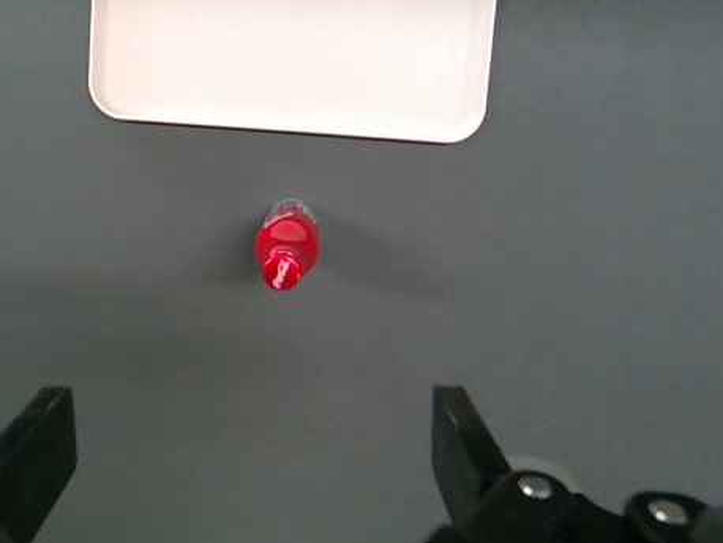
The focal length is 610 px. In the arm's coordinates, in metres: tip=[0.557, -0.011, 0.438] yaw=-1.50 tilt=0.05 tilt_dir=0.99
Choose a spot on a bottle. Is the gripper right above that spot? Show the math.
Bottle: at (289, 234)
Spot straight below the gripper: (293, 207)
Error right in the image ≈ -0.001 m
Error up in the image ≈ -0.013 m
Image right, in the arm's axes = (cos(yaw), sin(yaw)) = (cos(-1.50), sin(-1.50)) = (0.071, -0.997)
Image up, in the arm's axes = (-sin(yaw), cos(yaw)) = (0.997, 0.071)
Move = error right × image right + error up × image up = -0.001 × (0.071, -0.997) + (-0.013) × (0.997, 0.071) = (-0.013, 0.000) m
Target = tip + move = (0.557, -0.011) + (-0.013, 0.000) = (0.544, -0.011) m
Distance to move = √((-0.013)² + 0.000²) = 0.013 m
Lined up (within 0.02 m)? 0.013 < 0.02, so yes
